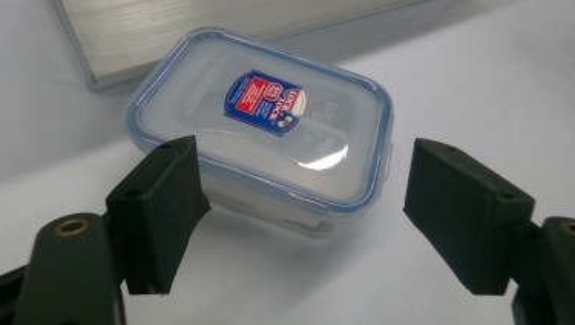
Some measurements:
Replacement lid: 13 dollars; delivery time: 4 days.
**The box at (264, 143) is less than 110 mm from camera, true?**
no

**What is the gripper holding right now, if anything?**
Nothing, its jaws are open.

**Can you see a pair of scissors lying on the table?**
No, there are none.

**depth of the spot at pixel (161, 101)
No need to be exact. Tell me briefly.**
Approximately 160 mm.

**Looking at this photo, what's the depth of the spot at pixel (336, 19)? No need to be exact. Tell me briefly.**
Close to 295 mm.

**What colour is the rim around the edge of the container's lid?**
Blue

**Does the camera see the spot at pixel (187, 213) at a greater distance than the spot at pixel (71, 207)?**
no

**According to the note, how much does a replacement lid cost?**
A replacement lid costs 13 dollars.

